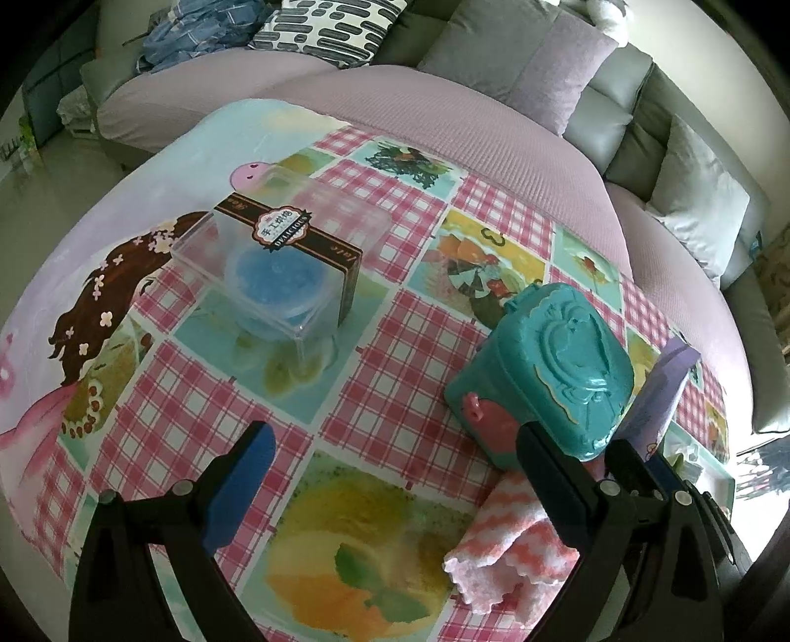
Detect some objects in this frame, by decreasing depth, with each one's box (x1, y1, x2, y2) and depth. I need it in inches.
clear plastic box: [171, 166, 391, 357]; 5.5 in
blue round cake: [226, 246, 327, 320]; 5.5 in
pink striped cloth: [444, 472, 579, 629]; 5.4 in
teal plastic container: [445, 283, 634, 470]; 4.6 in

